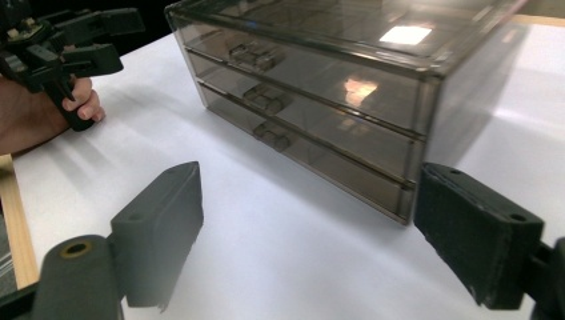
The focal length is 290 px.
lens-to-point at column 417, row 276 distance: 0.156 meters
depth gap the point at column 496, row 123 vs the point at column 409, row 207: 0.056 meters
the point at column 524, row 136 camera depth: 0.207 meters
